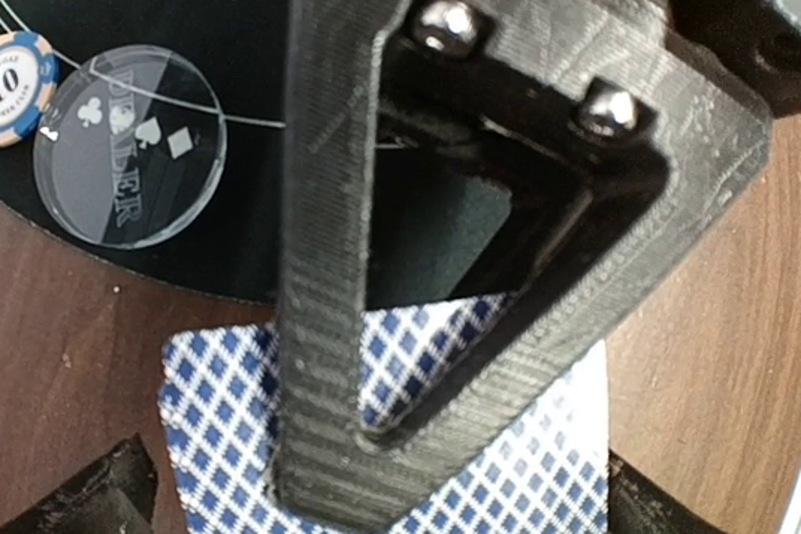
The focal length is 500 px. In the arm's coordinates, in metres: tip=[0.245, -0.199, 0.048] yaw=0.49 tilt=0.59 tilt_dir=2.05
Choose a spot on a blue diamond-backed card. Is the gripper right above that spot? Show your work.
Blue diamond-backed card: at (528, 501)
Spot straight below the gripper: (358, 479)
Error right in the image ≈ 0.026 m
Error up in the image ≈ 0.006 m, after correcting for the viewing angle (in raw pixels, the point is below the landing spot)
Image right, in the arm's axes = (cos(yaw), sin(yaw)) = (cos(0.49), sin(0.49)) = (0.882, 0.471)
Image up, in the arm's axes = (-sin(yaw), cos(yaw)) = (-0.471, 0.882)
Move = error right × image right + error up × image up = 0.026 × (0.882, 0.471) + 0.006 × (-0.471, 0.882) = (0.020, 0.018) m
New position = tip + move = (0.245, -0.199) + (0.020, 0.018) = (0.265, -0.181) m
Distance to move = √(0.020² + 0.018²) = 0.027 m
Lined up (within 0.02 m)? 0.027 ≥ 0.02, so no
